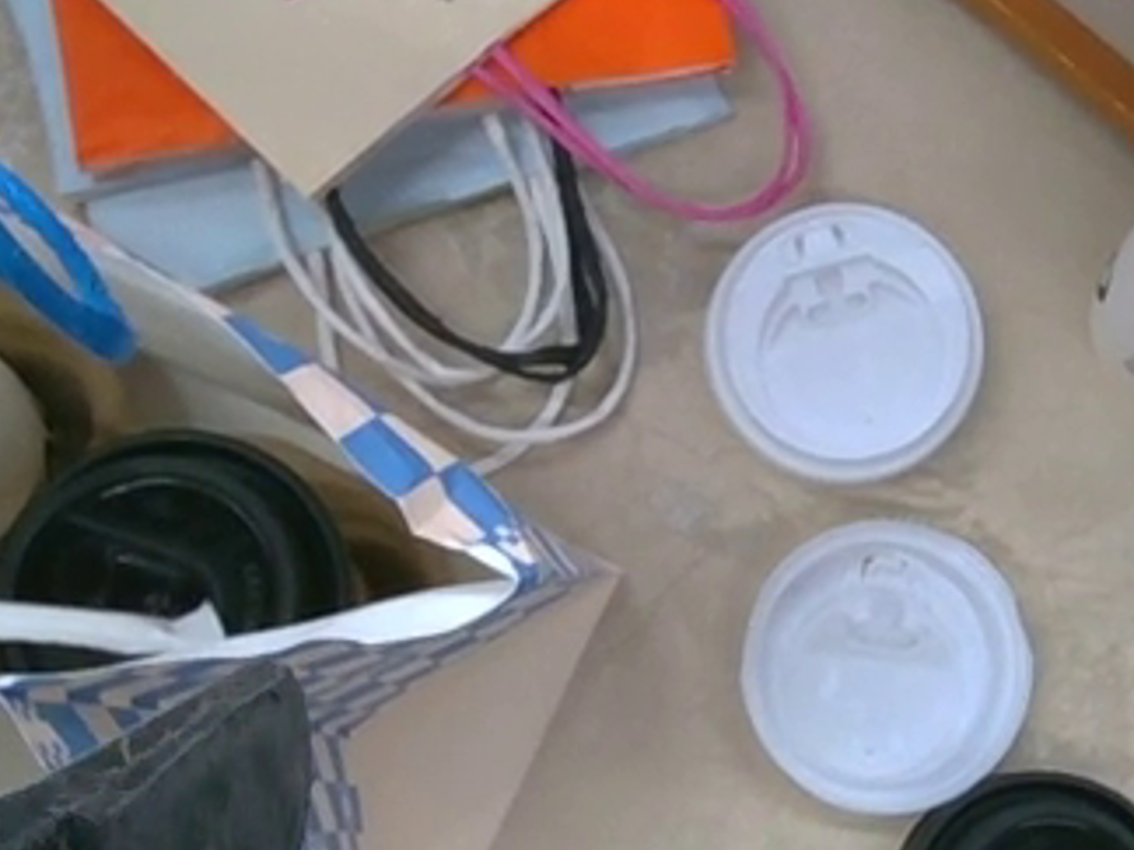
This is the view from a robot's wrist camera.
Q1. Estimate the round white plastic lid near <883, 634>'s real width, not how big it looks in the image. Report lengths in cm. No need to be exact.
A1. 9 cm

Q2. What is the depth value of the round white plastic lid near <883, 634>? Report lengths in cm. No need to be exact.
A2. 49 cm

